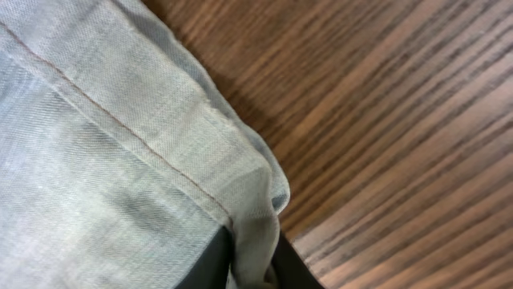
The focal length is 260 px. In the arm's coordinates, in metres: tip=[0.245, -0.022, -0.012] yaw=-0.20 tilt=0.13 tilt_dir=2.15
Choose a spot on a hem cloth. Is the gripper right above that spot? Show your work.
Hem cloth: at (250, 257)
Going straight down, the gripper lands at: (253, 239)
Gap right in the image: about 0.001 m
Gap up in the image: about 0.007 m, after correcting for the viewing angle (in raw pixels, the point is below the landing spot)
Image right, in the arm's axes = (cos(yaw), sin(yaw)) = (cos(-0.20), sin(-0.20)) = (0.980, -0.199)
Image up, in the arm's axes = (-sin(yaw), cos(yaw)) = (0.199, 0.980)
Move = gap right * image right + gap up * image up = 0.001 * (0.980, -0.199) + 0.007 * (0.199, 0.980) = (0.002, 0.007) m
Goal = tip + move = (0.245, -0.022) + (0.002, 0.007) = (0.247, -0.015) m
Length of the move = sqrt(0.002^2 + 0.007^2) = 0.007 m
Lined up (within 0.02 m)? 0.007 < 0.02, so yes
